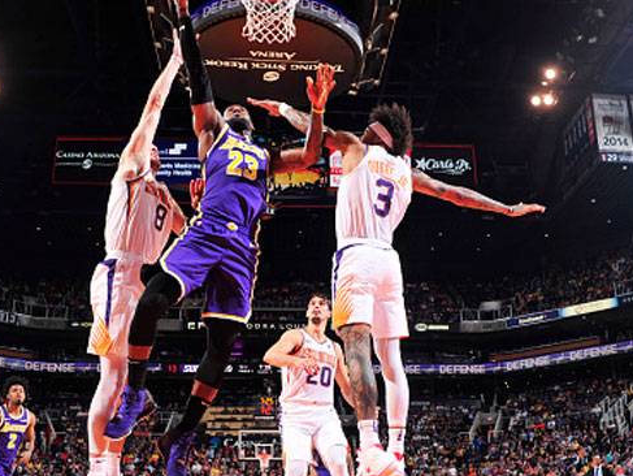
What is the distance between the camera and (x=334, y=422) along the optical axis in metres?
8.05

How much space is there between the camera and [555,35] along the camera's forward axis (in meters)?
22.6

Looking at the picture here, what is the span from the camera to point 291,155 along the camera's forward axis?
5537 millimetres

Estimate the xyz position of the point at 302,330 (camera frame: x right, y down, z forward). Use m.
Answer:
(-0.15, 0.98, 8.07)

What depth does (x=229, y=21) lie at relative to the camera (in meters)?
13.5

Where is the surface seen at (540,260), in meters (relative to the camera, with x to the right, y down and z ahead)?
(9.83, 1.00, 33.85)

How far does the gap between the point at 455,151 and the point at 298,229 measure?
8578 mm

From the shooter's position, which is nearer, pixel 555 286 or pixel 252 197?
pixel 252 197

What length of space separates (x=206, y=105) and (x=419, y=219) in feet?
80.6

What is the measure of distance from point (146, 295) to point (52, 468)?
22.3m

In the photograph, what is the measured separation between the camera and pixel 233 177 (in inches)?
206

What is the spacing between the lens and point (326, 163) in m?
23.3

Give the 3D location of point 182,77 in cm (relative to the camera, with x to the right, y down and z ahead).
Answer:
(-257, -307, 1475)

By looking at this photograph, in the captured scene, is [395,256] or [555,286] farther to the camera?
[555,286]

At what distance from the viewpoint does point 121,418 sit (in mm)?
5041

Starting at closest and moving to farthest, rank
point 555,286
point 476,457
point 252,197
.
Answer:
point 252,197 → point 476,457 → point 555,286

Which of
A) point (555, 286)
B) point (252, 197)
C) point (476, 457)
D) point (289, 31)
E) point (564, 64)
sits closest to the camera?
point (252, 197)

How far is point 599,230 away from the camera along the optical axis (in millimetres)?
31662

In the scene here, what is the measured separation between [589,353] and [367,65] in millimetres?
19177

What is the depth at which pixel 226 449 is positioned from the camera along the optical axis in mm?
25829

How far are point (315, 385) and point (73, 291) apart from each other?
2701cm

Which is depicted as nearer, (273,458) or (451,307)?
(273,458)

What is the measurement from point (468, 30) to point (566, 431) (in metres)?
14.0
